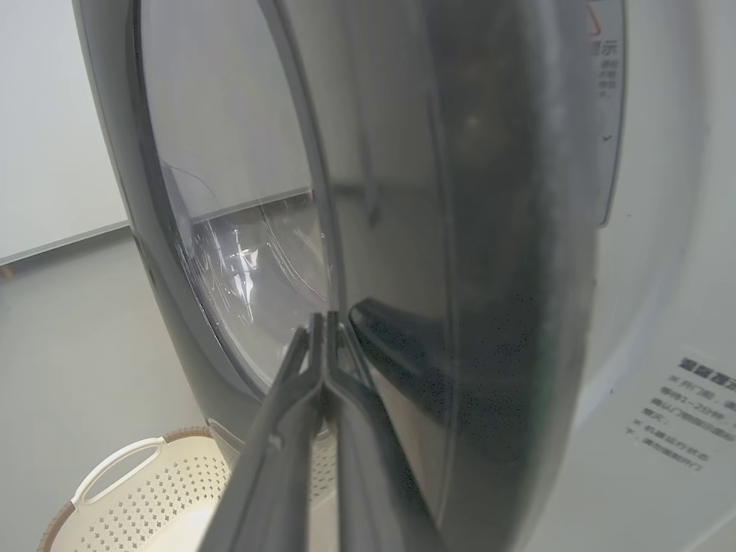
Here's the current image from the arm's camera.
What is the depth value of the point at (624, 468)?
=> The point at (624, 468) has a depth from the camera of 190mm.
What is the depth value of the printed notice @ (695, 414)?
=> The printed notice @ (695, 414) has a depth from the camera of 164mm.
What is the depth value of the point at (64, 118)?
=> The point at (64, 118) has a depth from the camera of 870mm.
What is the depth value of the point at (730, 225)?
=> The point at (730, 225) has a depth from the camera of 142mm.
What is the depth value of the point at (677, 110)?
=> The point at (677, 110) has a depth from the camera of 143mm.
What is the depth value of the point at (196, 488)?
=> The point at (196, 488) has a depth from the camera of 477mm.
